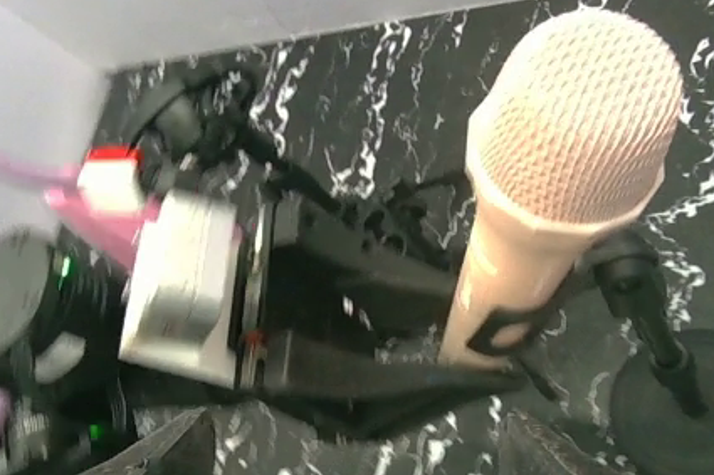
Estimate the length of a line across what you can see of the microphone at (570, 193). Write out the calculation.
True span ≈ 5.0 cm
Opposite edges: (469, 177), (645, 206)
Span in the image = √((645 - 469)² + (206 - 177)²) = 178 px
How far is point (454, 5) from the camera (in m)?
0.685
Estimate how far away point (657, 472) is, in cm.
45.0
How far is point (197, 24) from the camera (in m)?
0.845
